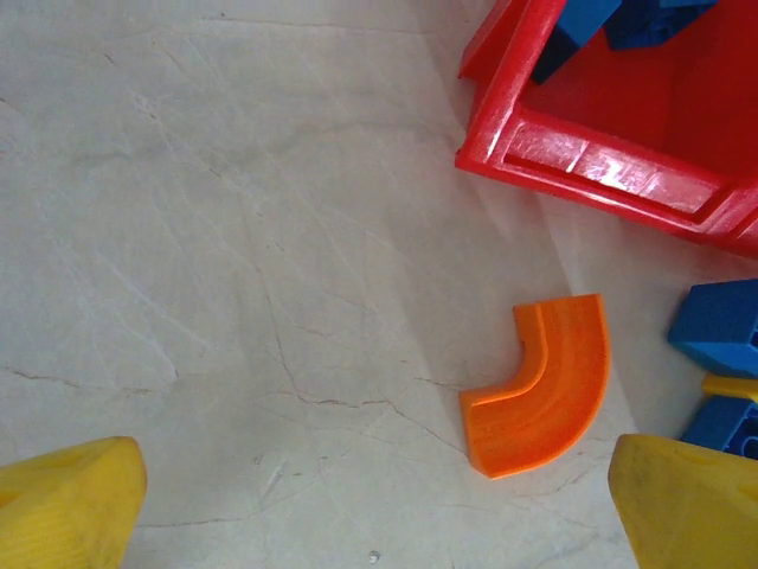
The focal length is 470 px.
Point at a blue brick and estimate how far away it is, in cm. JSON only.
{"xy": [714, 328], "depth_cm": 19.6}
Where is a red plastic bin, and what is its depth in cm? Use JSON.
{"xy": [643, 135], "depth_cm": 22.6}
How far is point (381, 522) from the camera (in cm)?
18.5
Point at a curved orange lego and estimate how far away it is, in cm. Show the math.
Location: (522, 423)
Edge pixels: (523, 306), (549, 461)
Span in the image = √((549 - 523)² + (461 - 306)²) = 157 px
Real span ≈ 6.3 cm
Distance from the camera = focal length · real span / span in the image = 470 · 6.3 / 157 = 18.9 cm
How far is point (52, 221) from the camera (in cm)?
17.1
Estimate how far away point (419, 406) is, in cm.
19.3
